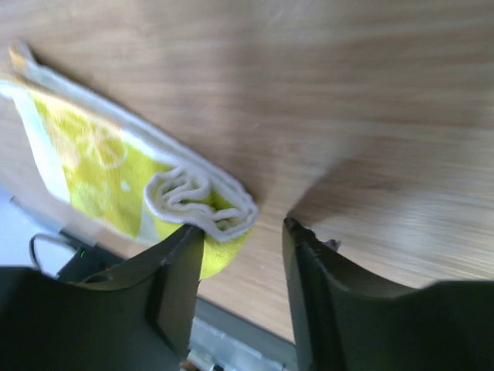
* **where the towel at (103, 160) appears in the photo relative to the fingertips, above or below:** above
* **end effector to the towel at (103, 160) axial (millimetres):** 41
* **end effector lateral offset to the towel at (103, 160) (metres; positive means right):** -0.081
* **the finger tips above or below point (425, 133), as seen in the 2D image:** below
